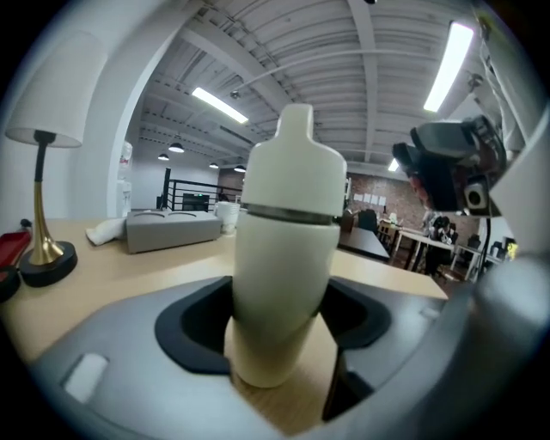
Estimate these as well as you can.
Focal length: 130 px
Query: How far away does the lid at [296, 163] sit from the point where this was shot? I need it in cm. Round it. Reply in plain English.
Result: The lid at [296, 163] has a depth from the camera of 5 cm.
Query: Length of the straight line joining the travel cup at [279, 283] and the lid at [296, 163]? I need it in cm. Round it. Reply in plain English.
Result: Going straight from the travel cup at [279, 283] to the lid at [296, 163] covers 5 cm.
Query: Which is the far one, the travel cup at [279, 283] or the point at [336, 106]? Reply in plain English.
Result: When the travel cup at [279, 283] and the point at [336, 106] are compared by camera distance, the farther is the point at [336, 106].
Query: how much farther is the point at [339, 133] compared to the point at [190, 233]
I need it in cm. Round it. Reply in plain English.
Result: The point at [339, 133] is farther from the camera than the point at [190, 233] by 271 cm.
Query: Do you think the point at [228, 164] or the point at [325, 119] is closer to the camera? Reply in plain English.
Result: The point at [228, 164] and the point at [325, 119] differ in depth, and the closer of them is the point at [325, 119].
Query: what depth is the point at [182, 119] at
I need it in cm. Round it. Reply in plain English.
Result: From where the picture was taken, the point at [182, 119] is about 301 cm away.
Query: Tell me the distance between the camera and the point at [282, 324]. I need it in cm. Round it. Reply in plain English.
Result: The camera sees the point at [282, 324] at a depth of 6 cm.
